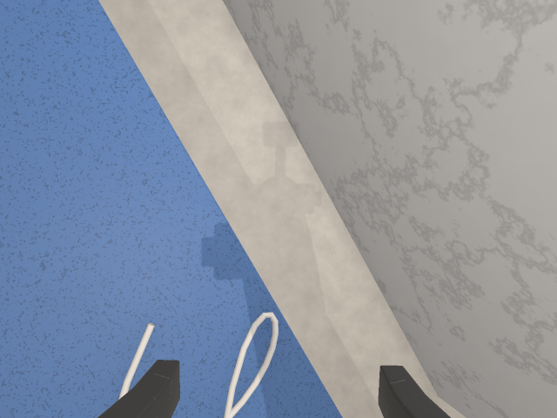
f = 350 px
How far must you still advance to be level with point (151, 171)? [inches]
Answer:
~8.5 in
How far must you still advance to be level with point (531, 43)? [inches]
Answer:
~9.8 in
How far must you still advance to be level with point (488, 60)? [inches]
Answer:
~11.7 in
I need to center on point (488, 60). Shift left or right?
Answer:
right
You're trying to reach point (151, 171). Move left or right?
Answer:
left
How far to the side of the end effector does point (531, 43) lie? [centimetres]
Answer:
right 25.7 cm
